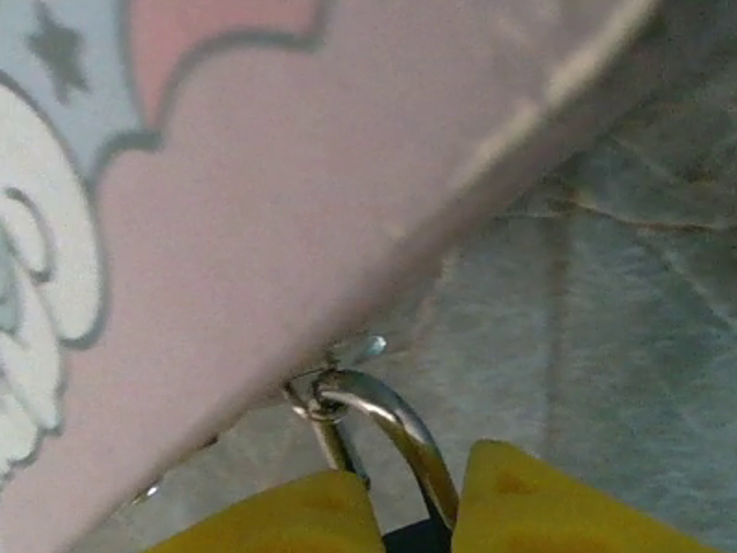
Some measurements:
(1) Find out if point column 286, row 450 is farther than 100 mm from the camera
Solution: Yes.
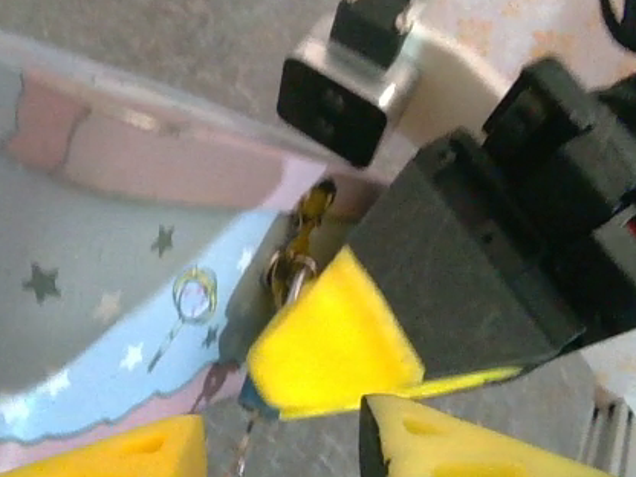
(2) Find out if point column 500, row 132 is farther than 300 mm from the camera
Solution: No.
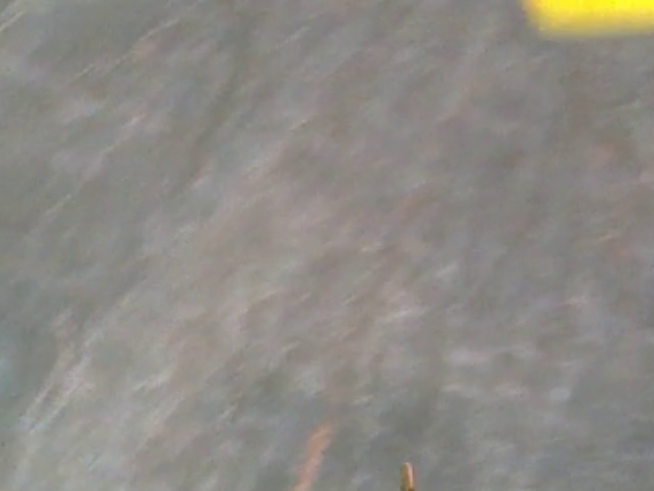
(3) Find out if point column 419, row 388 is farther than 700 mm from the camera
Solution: No.
